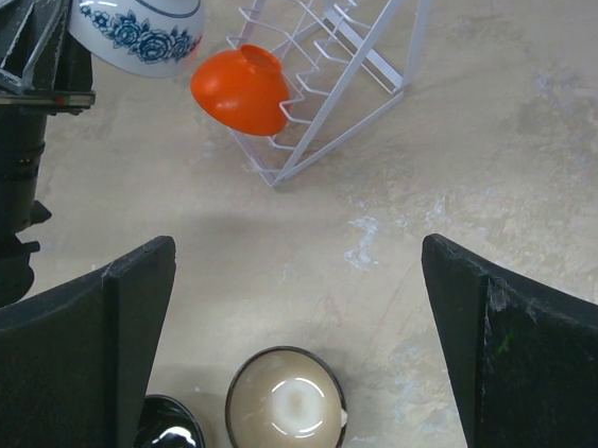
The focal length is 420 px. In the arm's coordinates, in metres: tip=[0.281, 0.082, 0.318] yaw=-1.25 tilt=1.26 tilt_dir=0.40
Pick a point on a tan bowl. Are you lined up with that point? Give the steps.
Tan bowl: pixel (285, 395)
Spot straight below the gripper: (379, 314)
Offset right in the picture: about -0.098 m
Offset up in the picture: about -0.077 m
Picture right, in the arm's axes = (cos(yaw), sin(yaw)) = (cos(-1.25), sin(-1.25)) = (0.315, -0.949)
Picture up, in the arm's axes = (-sin(yaw), cos(yaw)) = (0.949, 0.315)
Move = offset right * picture right + offset up * picture up = -0.098 * (0.315, -0.949) + (-0.077) * (0.949, 0.315) = (-0.104, 0.069) m
Goal = tip + move = (0.281, 0.082) + (-0.104, 0.069) = (0.177, 0.151) m
Length of the move = sqrt((-0.104)^2 + 0.069^2) = 0.125 m
Lined up (within 0.02 m)? 0.125 >= 0.02, so no
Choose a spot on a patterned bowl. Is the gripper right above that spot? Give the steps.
Patterned bowl: pixel (138, 17)
Spot straight below the gripper: (379, 314)
Offset right in the picture: about -0.121 m
Offset up in the picture: about 0.173 m
Picture right, in the arm's axes = (cos(yaw), sin(yaw)) = (cos(-1.25), sin(-1.25)) = (0.315, -0.949)
Picture up, in the arm's axes = (-sin(yaw), cos(yaw)) = (0.949, 0.315)
Move = offset right * picture right + offset up * picture up = -0.121 * (0.315, -0.949) + 0.173 * (0.949, 0.315) = (0.126, 0.169) m
Goal = tip + move = (0.281, 0.082) + (0.126, 0.169) = (0.407, 0.251) m
Length of the move = sqrt(0.126^2 + 0.169^2) = 0.211 m
Lined up (within 0.02 m)? 0.211 >= 0.02, so no
